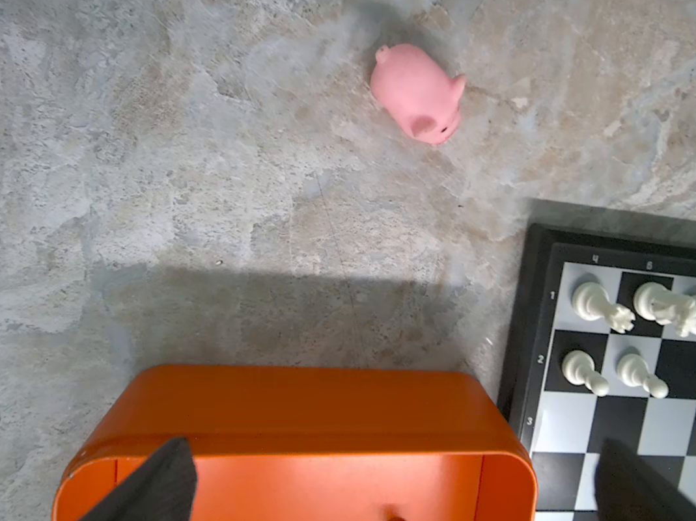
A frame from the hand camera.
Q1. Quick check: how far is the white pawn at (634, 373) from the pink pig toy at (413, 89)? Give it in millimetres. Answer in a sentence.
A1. Going straight from the white pawn at (634, 373) to the pink pig toy at (413, 89) covers 176 millimeters.

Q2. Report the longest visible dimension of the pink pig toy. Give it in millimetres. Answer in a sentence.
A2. At full length, the pink pig toy measures close to 43 millimeters.

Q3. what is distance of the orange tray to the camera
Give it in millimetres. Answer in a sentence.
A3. The camera's distance to the orange tray comes out to 164 millimeters.

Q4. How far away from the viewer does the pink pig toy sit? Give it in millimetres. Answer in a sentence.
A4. The depth of the pink pig toy is 187 millimeters.

